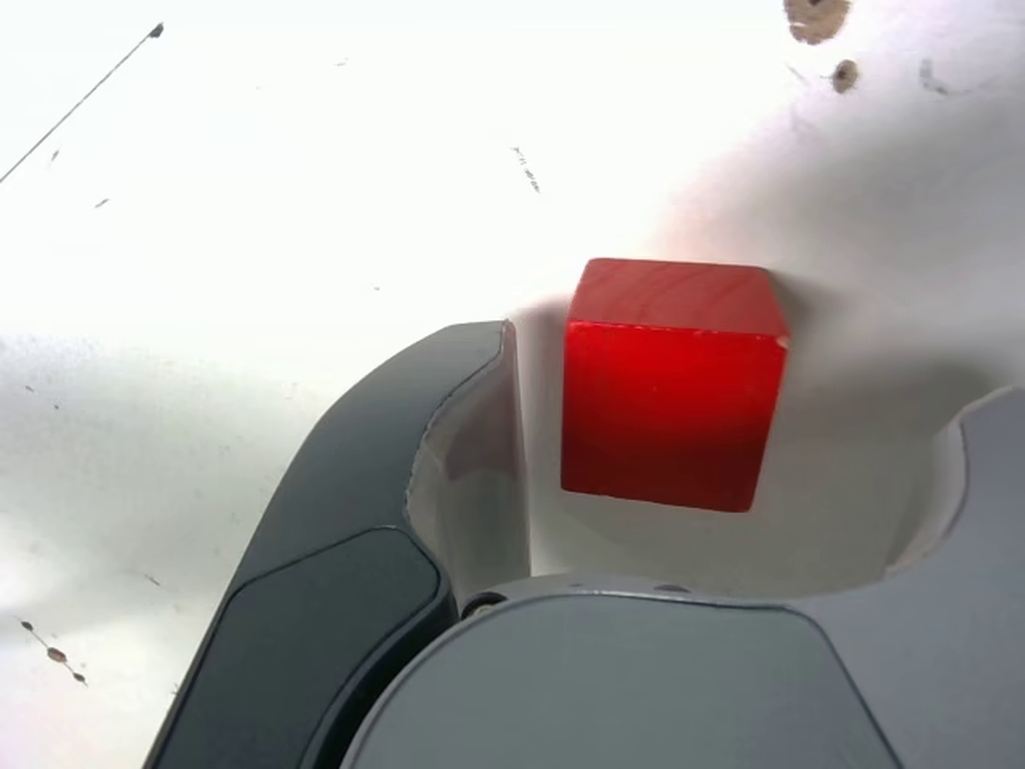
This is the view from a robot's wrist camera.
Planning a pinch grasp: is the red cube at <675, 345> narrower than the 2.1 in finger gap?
yes
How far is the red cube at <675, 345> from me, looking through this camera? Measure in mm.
114 mm
